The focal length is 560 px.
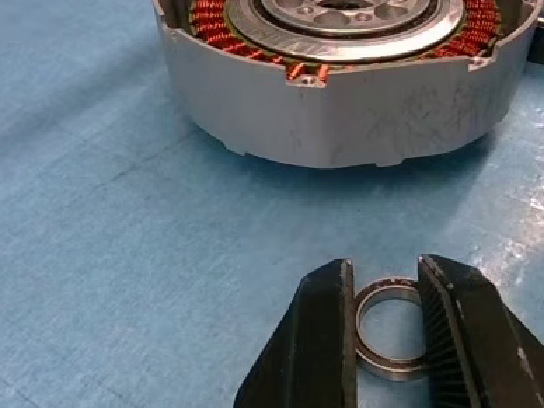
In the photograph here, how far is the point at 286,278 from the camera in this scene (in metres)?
0.12

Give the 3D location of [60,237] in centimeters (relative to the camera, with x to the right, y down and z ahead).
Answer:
(-4.6, 0.8, 12.8)

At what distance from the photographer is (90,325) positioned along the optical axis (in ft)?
0.37

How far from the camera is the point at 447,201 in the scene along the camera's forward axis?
128 mm

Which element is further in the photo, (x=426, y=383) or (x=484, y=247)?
(x=484, y=247)

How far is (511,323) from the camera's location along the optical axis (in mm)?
73

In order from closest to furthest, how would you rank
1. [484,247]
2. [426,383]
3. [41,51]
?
[426,383], [484,247], [41,51]

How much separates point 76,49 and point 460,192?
130mm

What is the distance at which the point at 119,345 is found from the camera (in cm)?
10.8

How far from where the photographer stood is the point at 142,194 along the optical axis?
0.14 m

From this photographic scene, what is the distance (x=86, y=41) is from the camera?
189 mm

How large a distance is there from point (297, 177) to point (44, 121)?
7.4cm

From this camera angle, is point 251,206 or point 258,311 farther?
point 251,206

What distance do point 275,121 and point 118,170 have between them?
0.05 metres

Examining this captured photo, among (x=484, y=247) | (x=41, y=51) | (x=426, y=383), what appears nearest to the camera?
(x=426, y=383)

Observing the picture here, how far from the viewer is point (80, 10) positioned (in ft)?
0.67

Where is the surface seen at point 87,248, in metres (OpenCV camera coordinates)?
(-0.040, 0.010, 0.126)

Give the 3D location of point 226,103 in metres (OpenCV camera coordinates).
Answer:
(-0.009, -0.021, 0.120)

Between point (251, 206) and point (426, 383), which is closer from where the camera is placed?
point (426, 383)

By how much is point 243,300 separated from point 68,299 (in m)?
0.04

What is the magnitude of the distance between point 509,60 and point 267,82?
5.2cm

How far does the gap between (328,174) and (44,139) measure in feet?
0.25

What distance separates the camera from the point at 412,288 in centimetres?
11.0
